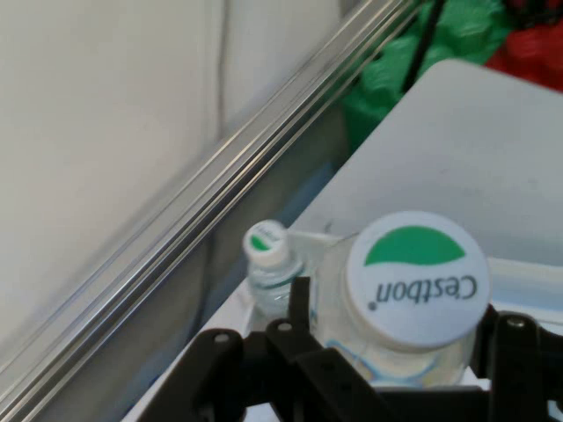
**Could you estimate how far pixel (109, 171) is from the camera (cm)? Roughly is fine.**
61 cm.

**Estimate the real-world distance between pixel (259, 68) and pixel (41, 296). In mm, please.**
approx 402 mm

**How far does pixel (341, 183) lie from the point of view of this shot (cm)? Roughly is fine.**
That's 66 cm.

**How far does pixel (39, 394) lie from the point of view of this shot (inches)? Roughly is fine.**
Its depth is about 23 in.

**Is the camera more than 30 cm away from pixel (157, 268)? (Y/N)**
Y

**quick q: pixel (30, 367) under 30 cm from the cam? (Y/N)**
N

